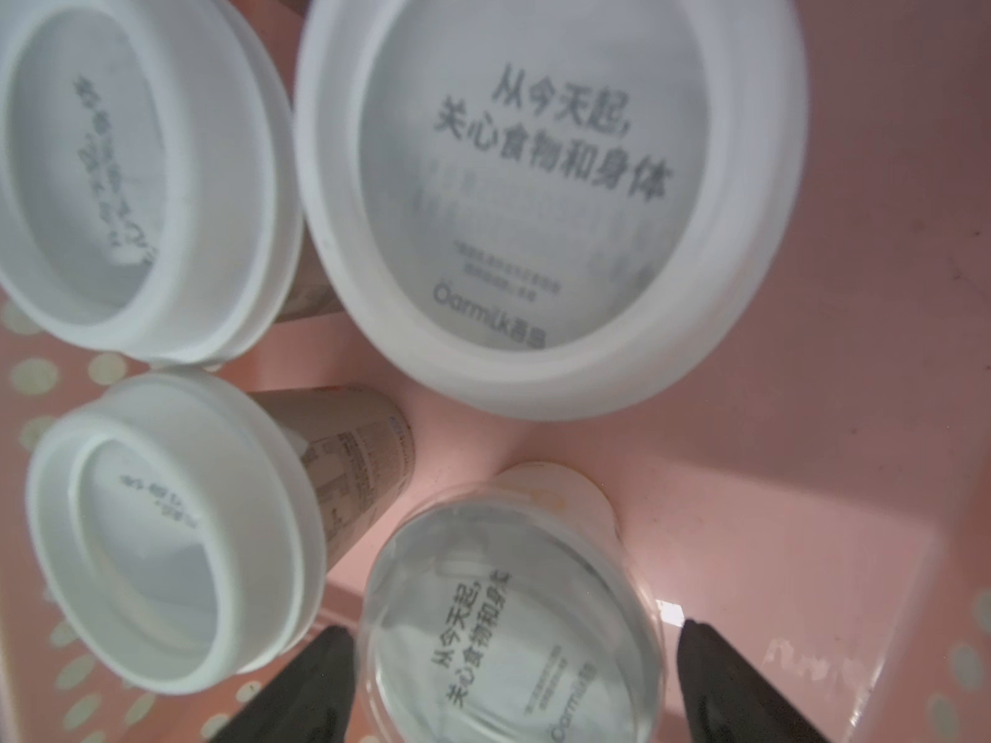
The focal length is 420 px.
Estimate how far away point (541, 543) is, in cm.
8.0
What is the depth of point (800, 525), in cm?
12.2
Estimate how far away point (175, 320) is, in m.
0.07
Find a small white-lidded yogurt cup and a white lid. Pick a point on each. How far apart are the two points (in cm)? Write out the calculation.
Small white-lidded yogurt cup: at (202, 496), depth: about 7.7 cm
White lid: at (549, 161), depth: about 5.4 cm
Offset in the image plane: about 7.8 cm
Depth offset = 7.7 - 5.4 = 2.3 cm
Distance = sqrt(offset in the image plane^2 + depth offset^2) = sqrt(7.8^2 + 2.3^2) = 8.1 cm
